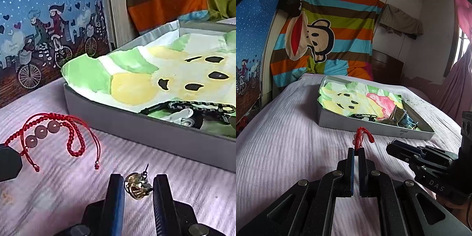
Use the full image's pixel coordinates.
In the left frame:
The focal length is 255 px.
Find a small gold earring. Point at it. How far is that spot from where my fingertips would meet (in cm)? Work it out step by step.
Where the fingertips would meet: pixel (139, 188), depth ~ 12.9 cm
Small gold earring: pixel (136, 184), depth ~ 13.3 cm
Forward = object depth - fingertip depth = 13.3 - 12.9 = 0.4 cm
Right of the fingertips ~ -0.1 cm
Down from the fingertips ~ -0.1 cm
Distance = sqrt(forward**2 + right**2 + down**2) = sqrt(0.4**2 + (-0.1)**2 + (-0.1)**2) = 0.4 cm
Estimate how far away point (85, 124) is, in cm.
20.5
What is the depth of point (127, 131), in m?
0.189
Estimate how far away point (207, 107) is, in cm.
20.5
